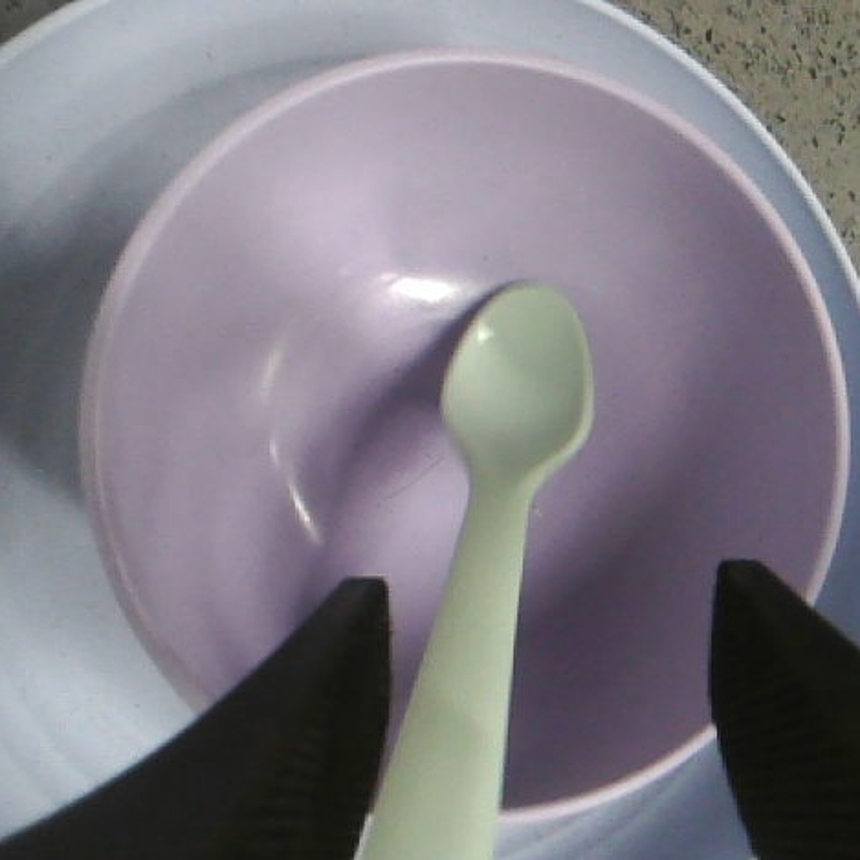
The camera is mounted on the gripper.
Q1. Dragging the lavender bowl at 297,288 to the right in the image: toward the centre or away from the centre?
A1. toward the centre

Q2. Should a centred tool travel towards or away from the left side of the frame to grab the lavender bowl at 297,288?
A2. towards

